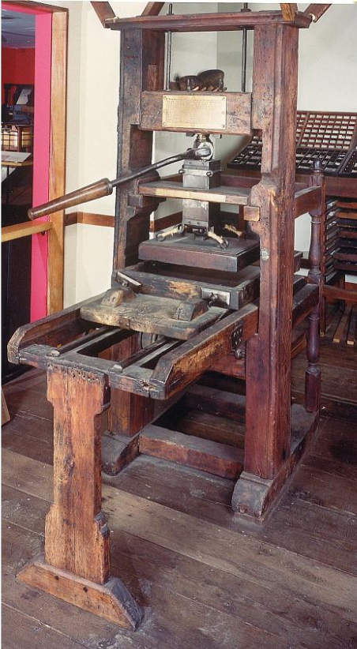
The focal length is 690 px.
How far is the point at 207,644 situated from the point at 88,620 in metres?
0.38

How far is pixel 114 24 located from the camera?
2.69 meters

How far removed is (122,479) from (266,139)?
1.53 m

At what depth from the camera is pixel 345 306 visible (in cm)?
562

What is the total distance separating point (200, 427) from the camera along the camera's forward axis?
3490 millimetres

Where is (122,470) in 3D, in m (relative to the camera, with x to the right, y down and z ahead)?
(-0.25, 0.65, 3.03)

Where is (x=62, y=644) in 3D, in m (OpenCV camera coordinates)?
(-0.34, 0.94, 2.02)

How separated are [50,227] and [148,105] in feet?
4.85

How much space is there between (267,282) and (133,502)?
41.0 inches

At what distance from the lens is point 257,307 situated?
8.64 feet

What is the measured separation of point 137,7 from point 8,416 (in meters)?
2.34

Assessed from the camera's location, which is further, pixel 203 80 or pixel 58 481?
pixel 203 80

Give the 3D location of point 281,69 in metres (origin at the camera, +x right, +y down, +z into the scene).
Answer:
(0.36, -0.89, 2.39)

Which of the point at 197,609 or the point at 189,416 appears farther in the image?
the point at 189,416

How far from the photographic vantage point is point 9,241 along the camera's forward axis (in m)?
3.84

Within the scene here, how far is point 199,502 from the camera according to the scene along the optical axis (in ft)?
9.22

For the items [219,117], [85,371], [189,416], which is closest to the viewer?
[85,371]

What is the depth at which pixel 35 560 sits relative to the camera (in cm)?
229

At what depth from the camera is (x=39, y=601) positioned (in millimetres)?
2209

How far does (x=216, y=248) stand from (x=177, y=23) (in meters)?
0.84

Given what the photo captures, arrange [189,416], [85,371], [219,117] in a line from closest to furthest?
[85,371], [219,117], [189,416]

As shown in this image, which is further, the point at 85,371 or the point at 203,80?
the point at 203,80

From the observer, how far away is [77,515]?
2.14 meters
